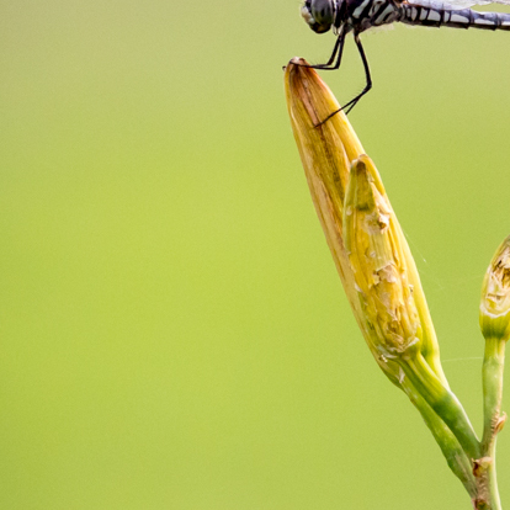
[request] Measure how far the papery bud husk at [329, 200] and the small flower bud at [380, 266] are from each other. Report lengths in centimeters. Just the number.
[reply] 1.3
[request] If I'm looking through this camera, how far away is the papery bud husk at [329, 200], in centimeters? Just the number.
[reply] 18.4
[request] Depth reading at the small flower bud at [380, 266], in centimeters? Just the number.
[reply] 17.8
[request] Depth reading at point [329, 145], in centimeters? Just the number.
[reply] 18.4
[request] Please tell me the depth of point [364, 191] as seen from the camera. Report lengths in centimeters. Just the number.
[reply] 17.6
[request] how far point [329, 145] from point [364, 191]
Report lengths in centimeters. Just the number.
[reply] 1.1
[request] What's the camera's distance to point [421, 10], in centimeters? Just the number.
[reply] 21.8
